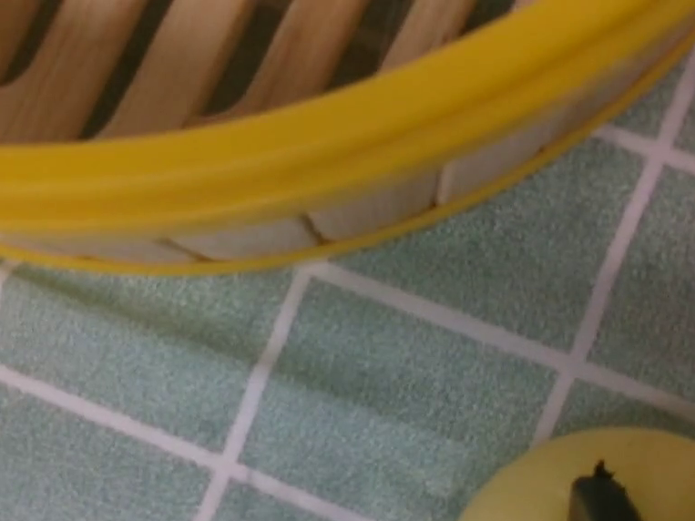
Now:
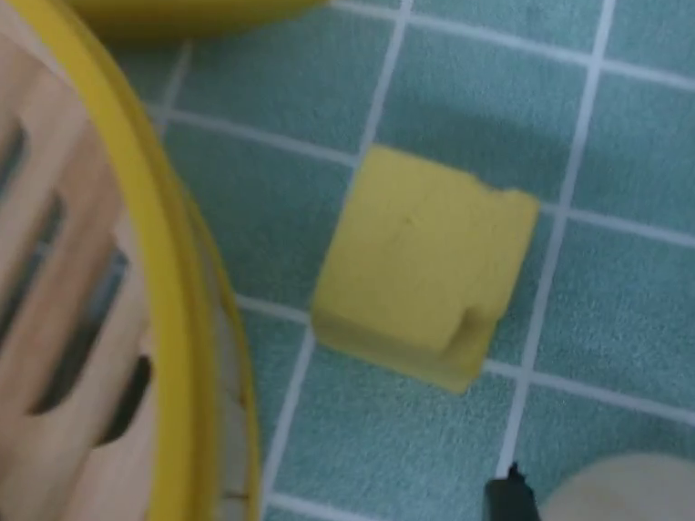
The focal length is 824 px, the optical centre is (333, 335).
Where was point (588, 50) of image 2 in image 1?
out of view
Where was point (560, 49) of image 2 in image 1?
out of view
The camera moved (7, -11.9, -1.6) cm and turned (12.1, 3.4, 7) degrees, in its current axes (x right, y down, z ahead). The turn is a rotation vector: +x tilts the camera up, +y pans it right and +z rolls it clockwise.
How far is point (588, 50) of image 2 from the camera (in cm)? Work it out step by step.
In image 1: out of view, so can't triangulate
Depth ≈ 20.7 cm
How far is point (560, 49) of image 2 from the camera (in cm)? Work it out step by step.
In image 1: out of view, so can't triangulate
Depth ≈ 20.7 cm
